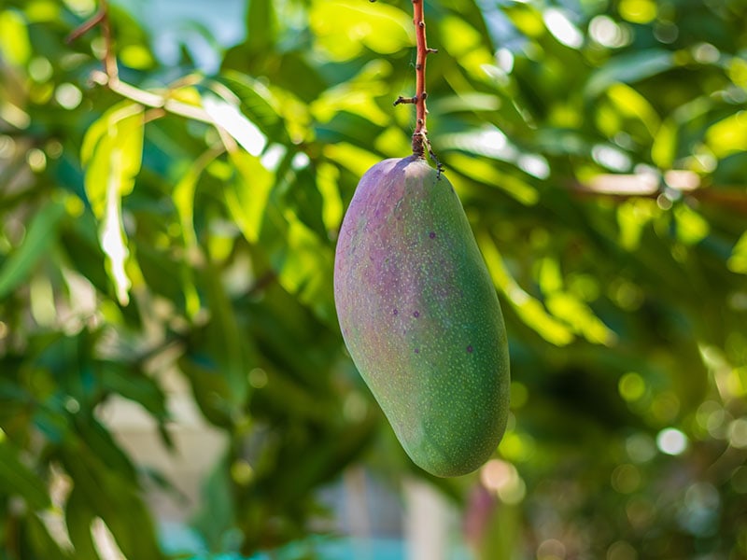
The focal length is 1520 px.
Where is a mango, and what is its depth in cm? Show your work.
Position in the image: (424, 315)
Endpoints: (385, 161), (463, 472)
Size in pixels = √((463 − 385)² + (472 − 161)²) = 321 px
True size ≈ 14.3 cm
Depth = focal length × true size / size in pixels = 1520 × 14.3 / 321 = 67.7 cm
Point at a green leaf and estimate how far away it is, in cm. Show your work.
Position in the image: (114, 182)
Endpoints: (116, 105), (118, 300)
Size in pixels = √((118 − 116)² + (300 − 105)²) = 195 px
True size ≈ 12.9 cm
Depth = focal length × true size / size in pixels = 1520 × 12.9 / 195 = 100.6 cm
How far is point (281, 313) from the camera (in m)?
1.356
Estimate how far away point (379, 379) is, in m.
0.682
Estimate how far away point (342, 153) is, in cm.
106.0
